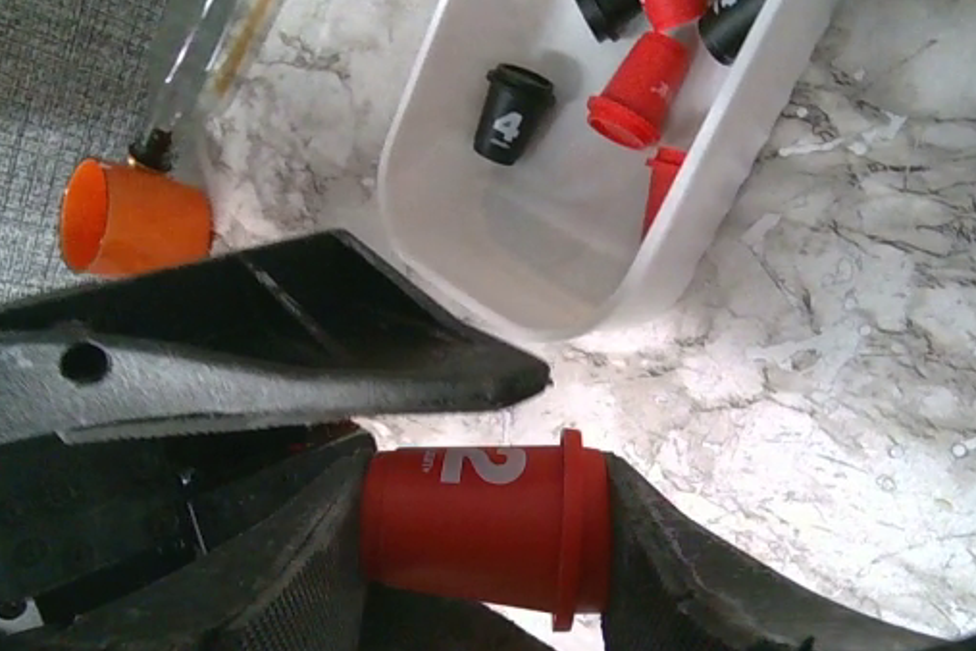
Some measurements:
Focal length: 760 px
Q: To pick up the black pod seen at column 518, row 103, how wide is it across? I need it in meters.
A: 0.028
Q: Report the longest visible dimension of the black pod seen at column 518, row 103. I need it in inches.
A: 1.8
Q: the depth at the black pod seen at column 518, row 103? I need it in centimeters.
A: 36.3
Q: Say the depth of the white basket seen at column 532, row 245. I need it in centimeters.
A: 38.6
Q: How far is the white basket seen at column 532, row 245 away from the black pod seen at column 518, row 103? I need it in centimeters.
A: 6.9
